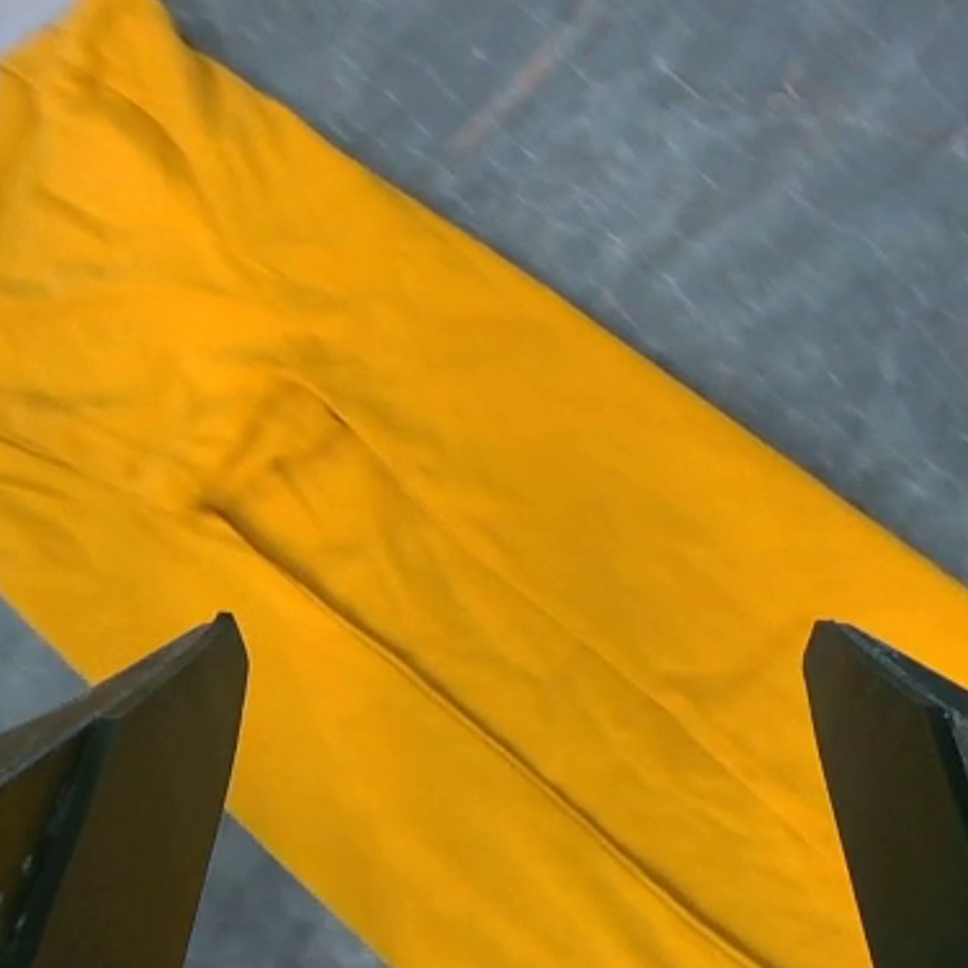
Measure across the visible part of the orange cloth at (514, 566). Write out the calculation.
Real size ≈ 23.5 cm
Edge pixels: (294, 872), (656, 371)
Size in the image = √((656 - 294)² + (872 - 371)²) = 618 px
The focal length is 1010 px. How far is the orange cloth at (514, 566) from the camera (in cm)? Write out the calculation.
Distance = focal length × real size / size in the image = 1010 × 23.5 / 618 = 38.4 cm
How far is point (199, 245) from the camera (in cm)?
43.1
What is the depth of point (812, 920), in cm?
33.4
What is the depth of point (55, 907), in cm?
9.1
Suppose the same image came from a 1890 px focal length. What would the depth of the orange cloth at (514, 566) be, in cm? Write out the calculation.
Distance = focal length × real size / size in the image = 1890 × 23.5 / 618 = 71.9 cm
